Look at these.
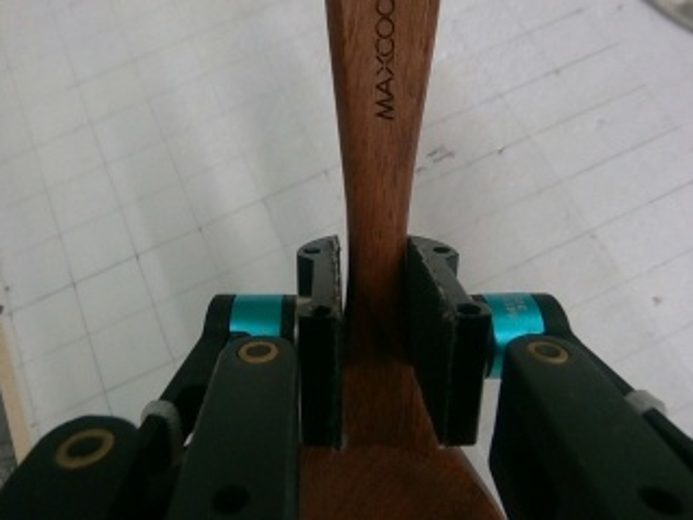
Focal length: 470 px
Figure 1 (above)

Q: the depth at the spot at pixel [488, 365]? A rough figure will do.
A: 8 cm
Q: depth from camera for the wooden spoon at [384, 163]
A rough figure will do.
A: 9 cm
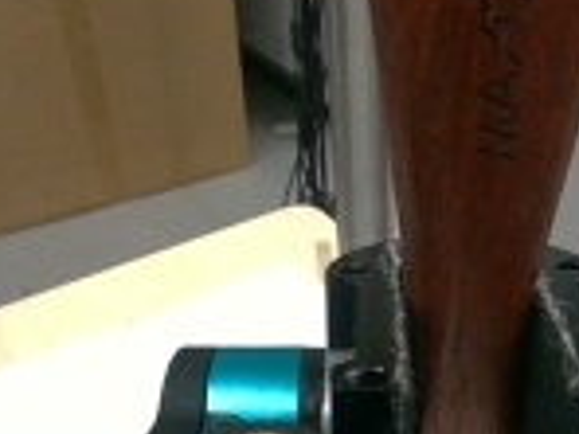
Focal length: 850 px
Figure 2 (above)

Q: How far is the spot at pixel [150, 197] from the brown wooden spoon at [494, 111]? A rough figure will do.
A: 204 cm
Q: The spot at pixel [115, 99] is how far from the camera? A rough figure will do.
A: 196 cm
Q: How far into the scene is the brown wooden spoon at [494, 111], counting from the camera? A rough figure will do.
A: 7 cm
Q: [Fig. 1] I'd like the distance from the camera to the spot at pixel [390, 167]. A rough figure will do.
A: 9 cm
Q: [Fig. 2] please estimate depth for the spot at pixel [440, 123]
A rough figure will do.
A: 7 cm
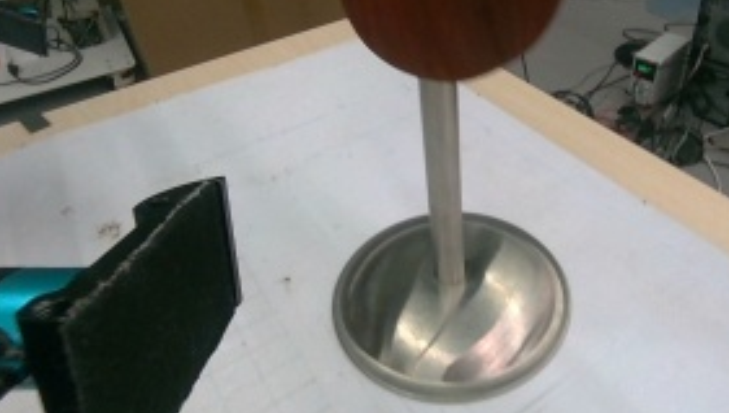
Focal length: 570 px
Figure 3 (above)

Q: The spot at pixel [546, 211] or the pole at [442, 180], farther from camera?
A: the spot at pixel [546, 211]
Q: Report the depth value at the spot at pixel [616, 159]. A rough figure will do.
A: 44 cm
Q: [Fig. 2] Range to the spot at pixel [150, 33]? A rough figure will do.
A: 193 cm
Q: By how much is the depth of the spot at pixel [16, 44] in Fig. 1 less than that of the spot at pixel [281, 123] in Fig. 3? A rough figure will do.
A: 35 cm
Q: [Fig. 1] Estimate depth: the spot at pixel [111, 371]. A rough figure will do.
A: 15 cm
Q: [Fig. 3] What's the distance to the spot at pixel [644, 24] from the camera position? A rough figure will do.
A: 205 cm
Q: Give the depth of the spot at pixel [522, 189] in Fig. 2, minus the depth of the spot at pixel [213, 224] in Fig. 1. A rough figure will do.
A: -9 cm
